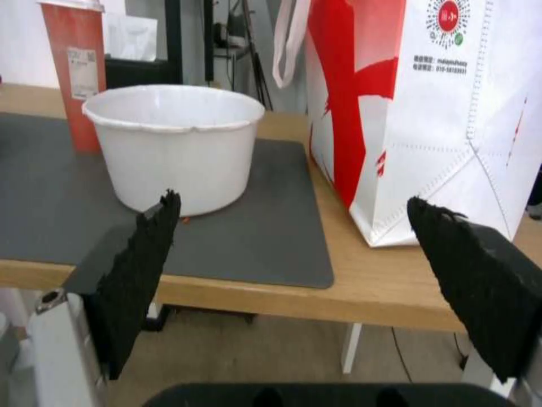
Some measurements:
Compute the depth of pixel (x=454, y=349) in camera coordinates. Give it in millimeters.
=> 1324 mm.
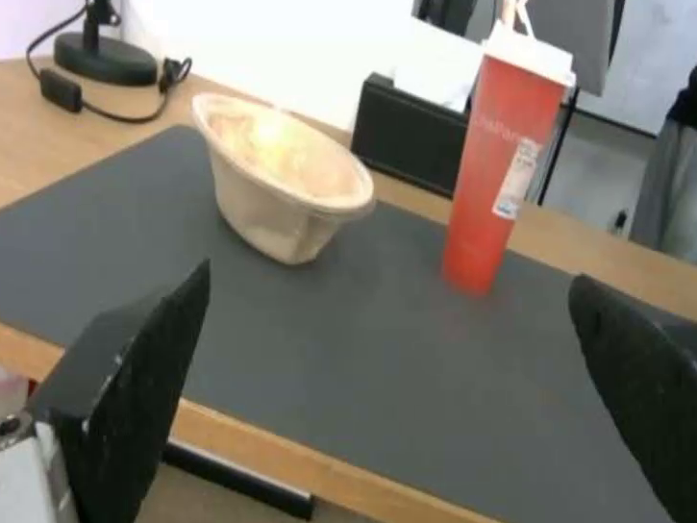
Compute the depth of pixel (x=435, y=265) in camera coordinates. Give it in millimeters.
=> 505 mm.
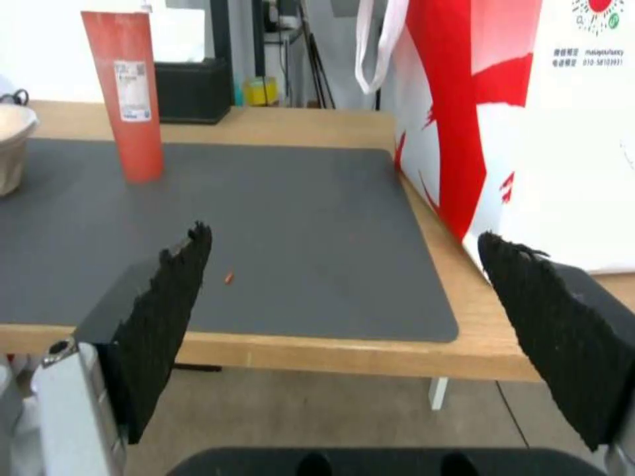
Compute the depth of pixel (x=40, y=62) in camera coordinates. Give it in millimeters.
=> 856 mm.
